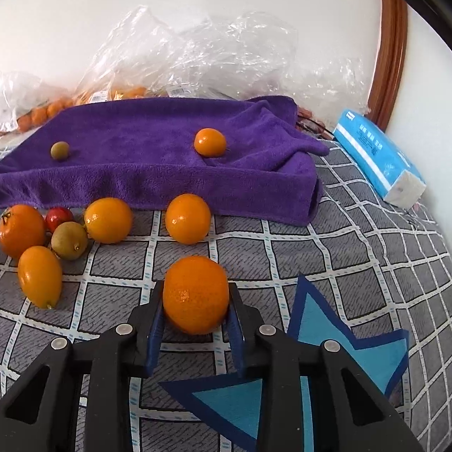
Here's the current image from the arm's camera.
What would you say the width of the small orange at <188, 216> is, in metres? 0.029
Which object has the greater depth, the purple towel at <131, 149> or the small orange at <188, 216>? purple towel
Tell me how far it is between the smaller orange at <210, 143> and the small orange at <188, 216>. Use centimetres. 10.6
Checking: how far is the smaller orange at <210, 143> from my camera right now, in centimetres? 20.5
